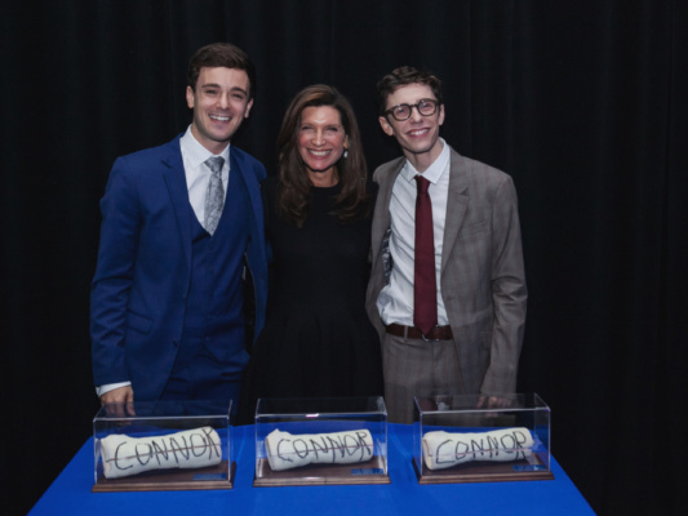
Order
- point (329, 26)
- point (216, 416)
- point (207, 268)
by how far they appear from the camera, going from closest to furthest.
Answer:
point (216, 416)
point (207, 268)
point (329, 26)

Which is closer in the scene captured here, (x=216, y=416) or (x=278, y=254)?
(x=216, y=416)

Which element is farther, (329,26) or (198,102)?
(329,26)

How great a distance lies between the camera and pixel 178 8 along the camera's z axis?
8.87 feet

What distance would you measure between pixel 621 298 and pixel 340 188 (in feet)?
5.37

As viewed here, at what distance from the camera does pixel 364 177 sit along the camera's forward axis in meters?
2.22

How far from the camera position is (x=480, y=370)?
6.94 feet

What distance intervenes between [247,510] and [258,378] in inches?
38.6

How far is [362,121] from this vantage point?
9.14ft

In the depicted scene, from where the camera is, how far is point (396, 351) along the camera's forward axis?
7.08 feet

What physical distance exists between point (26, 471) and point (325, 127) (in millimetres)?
2252

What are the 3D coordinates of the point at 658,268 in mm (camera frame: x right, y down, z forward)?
(1535, 53, 2928)

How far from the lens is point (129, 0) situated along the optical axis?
8.94ft

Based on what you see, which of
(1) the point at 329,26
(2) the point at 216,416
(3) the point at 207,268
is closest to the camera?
(2) the point at 216,416

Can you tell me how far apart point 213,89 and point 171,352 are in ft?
3.08

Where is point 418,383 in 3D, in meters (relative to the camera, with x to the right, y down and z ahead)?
(0.27, 0.45, 2.14)

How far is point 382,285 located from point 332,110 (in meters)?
0.67

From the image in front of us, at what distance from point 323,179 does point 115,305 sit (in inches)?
33.7

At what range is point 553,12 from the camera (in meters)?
2.83

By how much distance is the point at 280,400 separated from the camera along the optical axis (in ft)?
4.37

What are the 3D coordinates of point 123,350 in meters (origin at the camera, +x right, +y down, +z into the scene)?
(-0.74, 0.31, 1.99)

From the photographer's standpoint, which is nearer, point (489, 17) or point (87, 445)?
point (87, 445)

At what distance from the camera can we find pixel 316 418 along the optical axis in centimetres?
127
